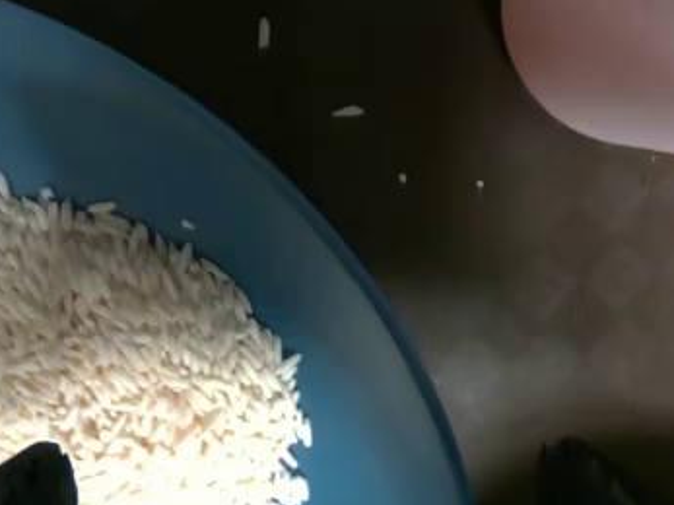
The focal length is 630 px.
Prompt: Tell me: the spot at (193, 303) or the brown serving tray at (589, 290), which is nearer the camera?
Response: spot at (193, 303)

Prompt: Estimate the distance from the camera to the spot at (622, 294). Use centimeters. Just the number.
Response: 14.3

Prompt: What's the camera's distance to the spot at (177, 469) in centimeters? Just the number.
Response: 12.4

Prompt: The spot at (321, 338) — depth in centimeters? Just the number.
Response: 11.8

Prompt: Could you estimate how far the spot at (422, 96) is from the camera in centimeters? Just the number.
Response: 13.3

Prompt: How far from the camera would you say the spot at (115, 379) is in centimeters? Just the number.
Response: 12.0

